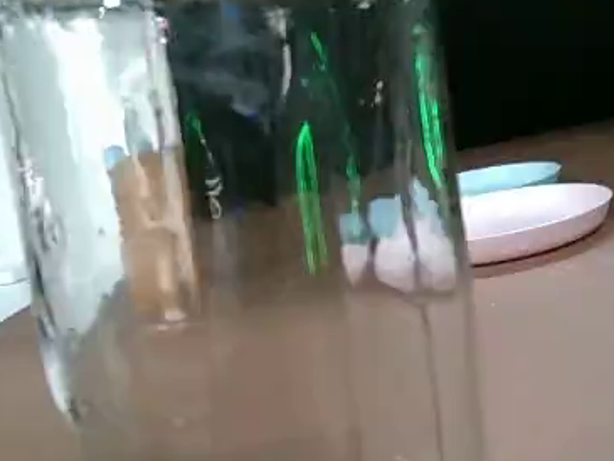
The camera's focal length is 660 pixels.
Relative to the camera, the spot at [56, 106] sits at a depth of 10.4 centimetres.
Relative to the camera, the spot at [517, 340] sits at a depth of 31.1 centimetres.
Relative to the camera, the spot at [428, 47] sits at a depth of 12.0 centimetres.
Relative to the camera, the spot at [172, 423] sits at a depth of 11.1 centimetres.
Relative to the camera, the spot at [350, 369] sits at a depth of 11.7 centimetres.
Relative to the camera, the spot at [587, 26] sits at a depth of 115.6 centimetres.
